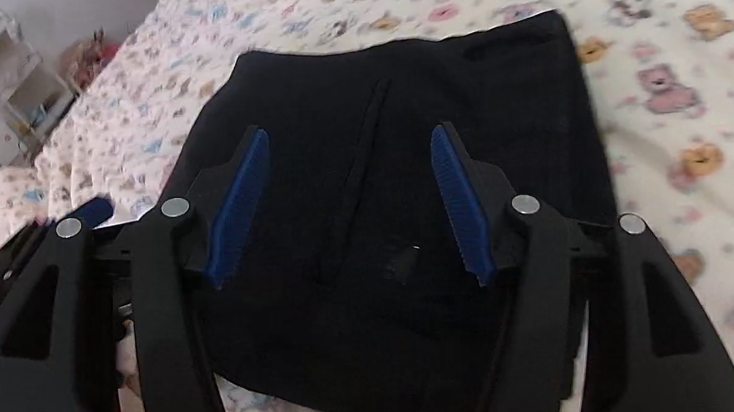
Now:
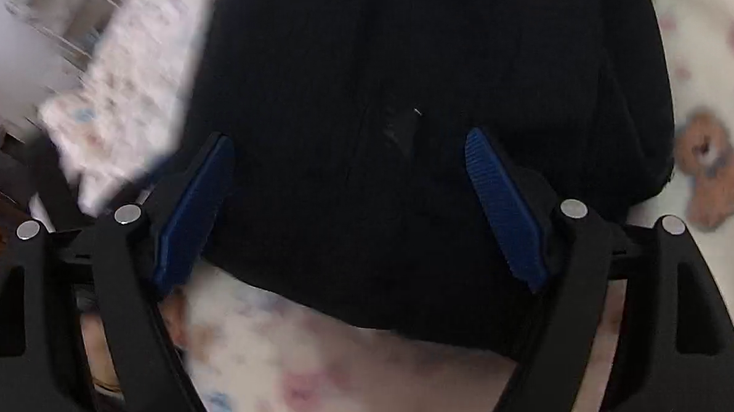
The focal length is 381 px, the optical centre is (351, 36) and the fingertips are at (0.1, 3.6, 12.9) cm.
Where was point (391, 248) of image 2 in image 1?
[388, 359]
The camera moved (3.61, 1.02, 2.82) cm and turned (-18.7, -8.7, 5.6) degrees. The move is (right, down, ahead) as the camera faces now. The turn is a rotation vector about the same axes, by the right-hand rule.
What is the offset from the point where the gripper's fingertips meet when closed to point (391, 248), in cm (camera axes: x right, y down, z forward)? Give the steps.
Same point in image 1: (388, 359)
Lens distortion: too large to triangulate
Depth by eye ≈ 11.8 cm
Right of the camera ≈ 1.4 cm
Down from the camera ≈ 7.5 cm
From the fingertips = (right, down, depth) − fingertips = (1.4, 7.5, 11.8) − (0.1, 3.6, 12.9) = (1.3, 3.9, -1.1) cm
Between the fingers? no
